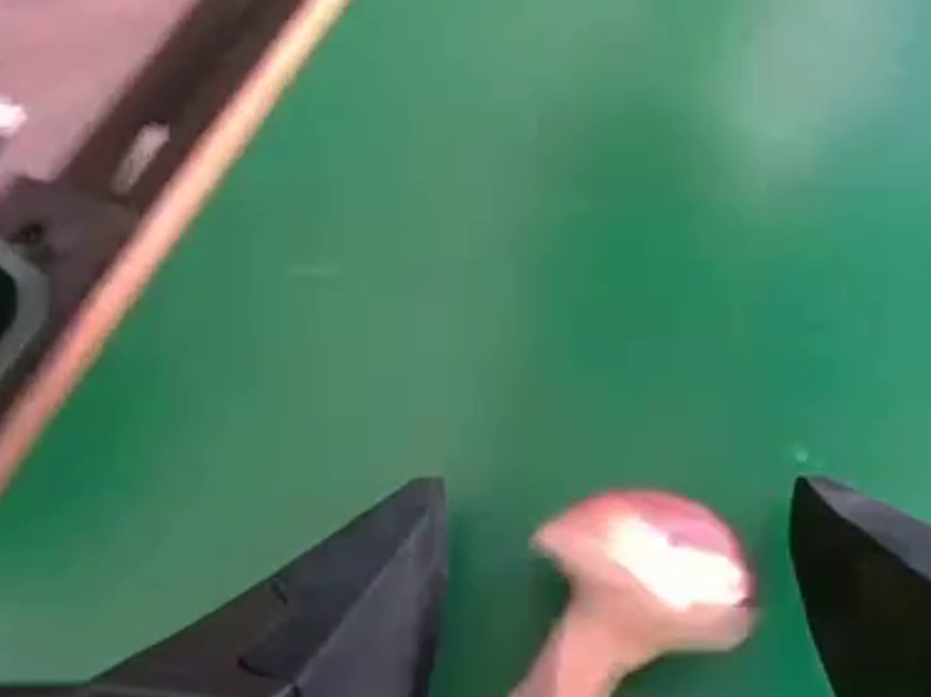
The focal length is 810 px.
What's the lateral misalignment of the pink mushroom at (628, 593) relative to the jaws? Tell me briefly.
Probably 3 millimetres left.
